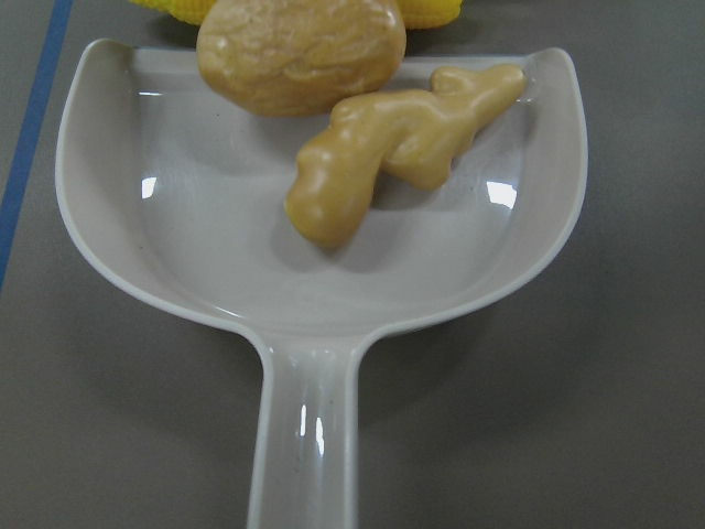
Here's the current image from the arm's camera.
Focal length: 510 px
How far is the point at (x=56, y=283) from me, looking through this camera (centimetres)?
23.9 centimetres.
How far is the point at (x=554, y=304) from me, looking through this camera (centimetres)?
23.8 centimetres.
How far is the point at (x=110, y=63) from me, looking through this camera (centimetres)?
25.4 centimetres.
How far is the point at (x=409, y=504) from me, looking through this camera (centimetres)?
21.2 centimetres.
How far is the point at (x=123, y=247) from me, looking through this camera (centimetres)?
22.2 centimetres.
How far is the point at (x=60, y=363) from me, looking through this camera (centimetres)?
22.8 centimetres.
